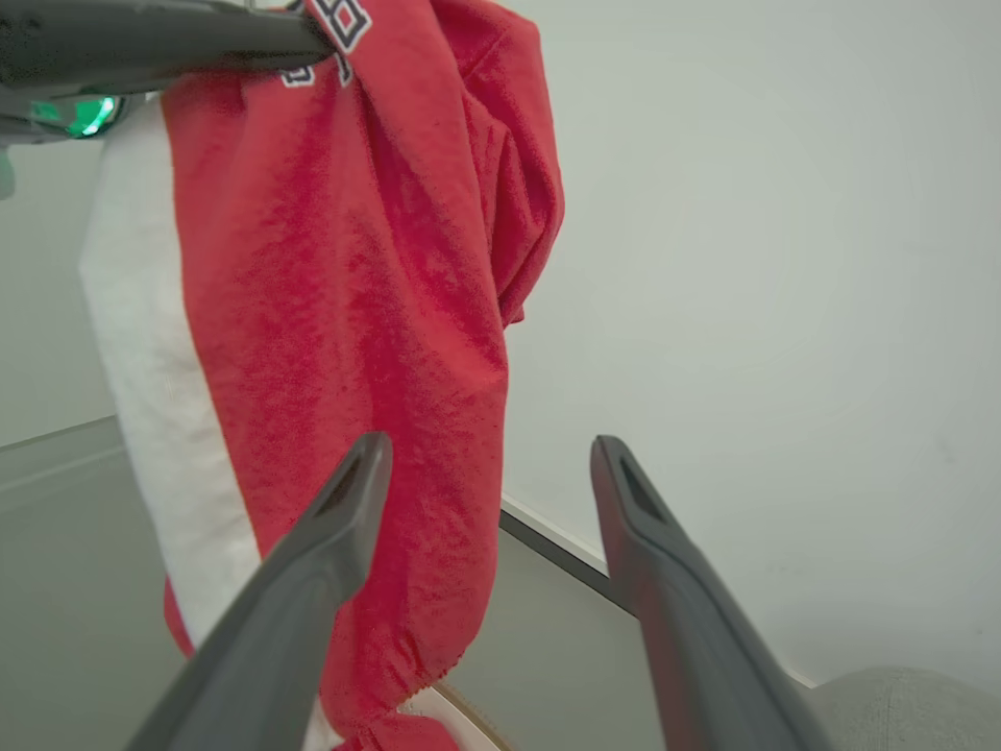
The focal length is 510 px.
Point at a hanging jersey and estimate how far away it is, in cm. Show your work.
Location: (352, 314)
Endpoints: (92, 317), (506, 395)
Span in the image = sqrt((506 - 92)^2 + (395 - 317)^2) = 421 px
Physical span: about 10.1 cm
Distance = focal length * physical span / span in the image = 510 * 10.1 / 421 = 12.2 cm
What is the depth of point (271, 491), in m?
0.131
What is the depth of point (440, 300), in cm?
12.5
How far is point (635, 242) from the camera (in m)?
0.656
